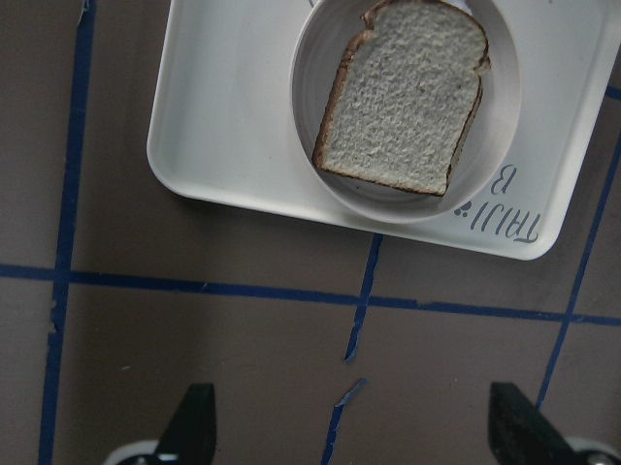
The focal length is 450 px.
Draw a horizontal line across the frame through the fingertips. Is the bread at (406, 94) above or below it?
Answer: The bread at (406, 94) appears above the fingertips in the frame.
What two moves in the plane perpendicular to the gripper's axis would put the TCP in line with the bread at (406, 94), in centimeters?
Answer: Move 5.3cm right and 13.8cm up.
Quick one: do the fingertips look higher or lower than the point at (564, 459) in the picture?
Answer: The fingertips are higher in the picture.
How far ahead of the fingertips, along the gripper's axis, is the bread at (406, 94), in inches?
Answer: About 7.0in, forward only.
